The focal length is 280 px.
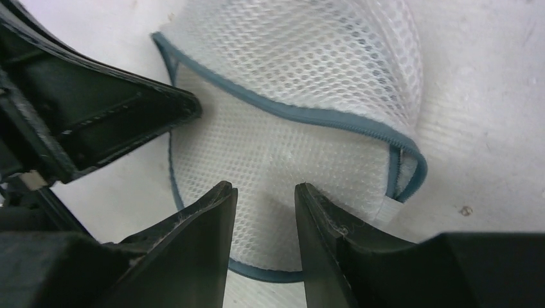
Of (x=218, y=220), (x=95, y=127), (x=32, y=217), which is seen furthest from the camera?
(x=32, y=217)

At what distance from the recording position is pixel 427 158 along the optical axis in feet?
0.48

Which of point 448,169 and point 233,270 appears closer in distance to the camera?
point 448,169

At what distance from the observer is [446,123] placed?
0.14m

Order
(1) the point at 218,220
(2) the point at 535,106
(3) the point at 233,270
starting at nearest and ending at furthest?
(1) the point at 218,220 < (2) the point at 535,106 < (3) the point at 233,270

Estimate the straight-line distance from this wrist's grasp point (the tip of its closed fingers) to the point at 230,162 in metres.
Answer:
0.04

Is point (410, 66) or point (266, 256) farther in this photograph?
point (266, 256)

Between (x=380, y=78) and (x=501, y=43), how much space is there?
0.06 meters

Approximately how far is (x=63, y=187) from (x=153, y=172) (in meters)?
0.17

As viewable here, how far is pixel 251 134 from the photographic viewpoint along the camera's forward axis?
17.8cm

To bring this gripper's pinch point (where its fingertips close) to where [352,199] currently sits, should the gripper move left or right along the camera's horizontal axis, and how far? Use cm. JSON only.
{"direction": "right", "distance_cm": 4.6}

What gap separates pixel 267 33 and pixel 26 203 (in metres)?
0.39

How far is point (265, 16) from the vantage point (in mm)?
148

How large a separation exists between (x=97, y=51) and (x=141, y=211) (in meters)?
0.18

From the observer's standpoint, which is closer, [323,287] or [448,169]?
[323,287]

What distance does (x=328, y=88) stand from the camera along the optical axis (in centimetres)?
13.7

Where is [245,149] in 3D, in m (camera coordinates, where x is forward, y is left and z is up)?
(0.180, 0.016, 0.002)

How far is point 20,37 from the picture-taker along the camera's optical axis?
13.2cm

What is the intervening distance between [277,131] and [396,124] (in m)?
0.07

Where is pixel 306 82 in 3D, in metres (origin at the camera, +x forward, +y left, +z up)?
(0.141, -0.018, 0.036)

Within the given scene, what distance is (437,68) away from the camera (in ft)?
0.47

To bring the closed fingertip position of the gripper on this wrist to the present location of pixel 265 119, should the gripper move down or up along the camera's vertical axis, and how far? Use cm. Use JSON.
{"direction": "up", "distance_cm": 3.9}

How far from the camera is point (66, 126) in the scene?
145 mm

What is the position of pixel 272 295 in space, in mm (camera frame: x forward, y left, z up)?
(189, -1, -97)

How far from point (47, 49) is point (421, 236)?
212 millimetres

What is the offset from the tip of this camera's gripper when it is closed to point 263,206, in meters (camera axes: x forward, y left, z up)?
(0.023, 0.001, -0.014)

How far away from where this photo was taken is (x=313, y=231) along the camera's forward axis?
98 millimetres
